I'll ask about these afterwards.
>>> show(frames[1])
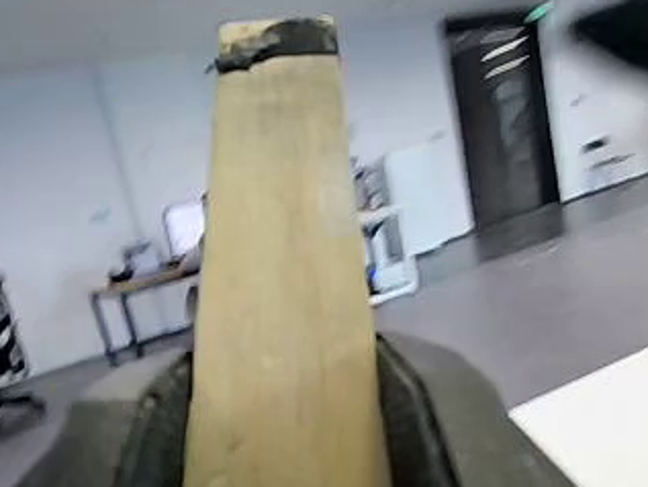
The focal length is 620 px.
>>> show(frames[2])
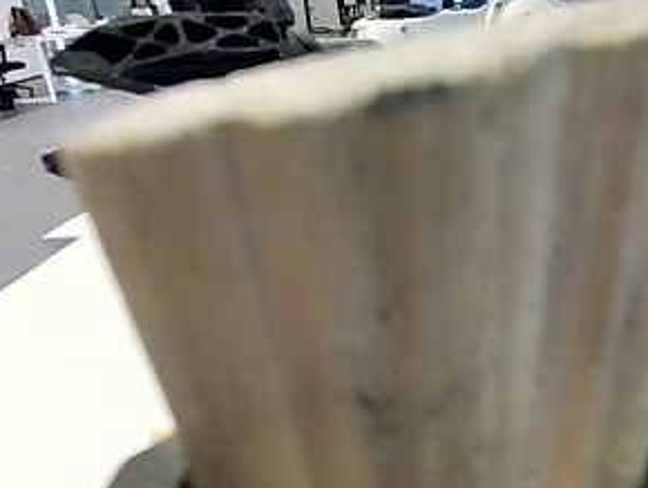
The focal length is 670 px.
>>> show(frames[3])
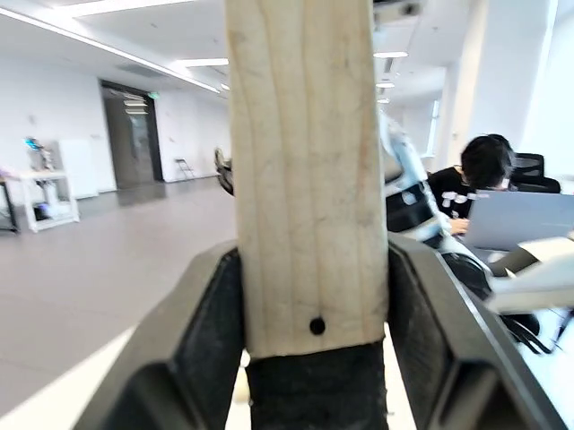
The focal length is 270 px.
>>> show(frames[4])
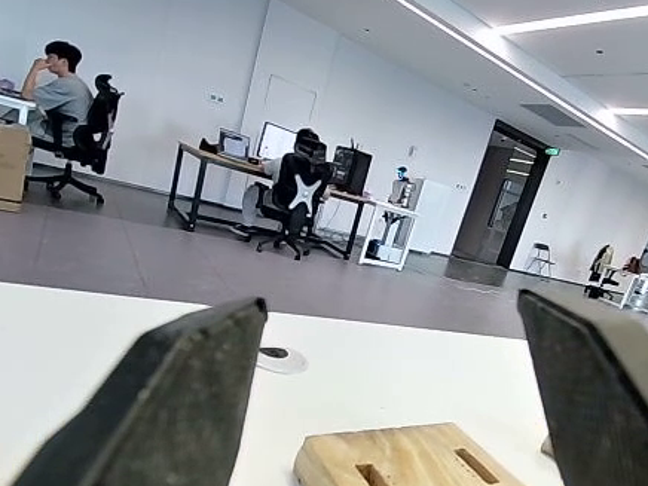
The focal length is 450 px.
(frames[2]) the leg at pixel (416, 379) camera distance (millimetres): 56
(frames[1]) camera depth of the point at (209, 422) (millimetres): 81
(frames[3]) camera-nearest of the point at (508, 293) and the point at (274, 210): point at (274, 210)
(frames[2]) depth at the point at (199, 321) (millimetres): 60
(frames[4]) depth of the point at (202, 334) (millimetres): 72
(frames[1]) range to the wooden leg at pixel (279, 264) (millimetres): 99
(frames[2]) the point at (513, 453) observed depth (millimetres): 57
